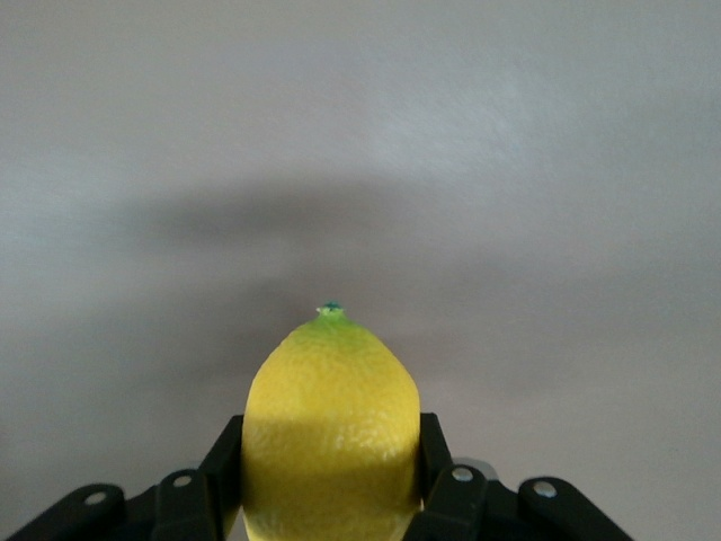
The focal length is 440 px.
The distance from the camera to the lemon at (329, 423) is 12.0 cm.
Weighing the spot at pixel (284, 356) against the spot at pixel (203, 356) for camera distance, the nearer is the spot at pixel (284, 356).
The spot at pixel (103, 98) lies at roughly 21.2 cm from the camera.
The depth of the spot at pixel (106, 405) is 24.6 cm.
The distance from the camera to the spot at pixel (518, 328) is 23.3 cm.
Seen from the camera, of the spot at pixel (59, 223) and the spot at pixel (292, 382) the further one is the spot at pixel (59, 223).
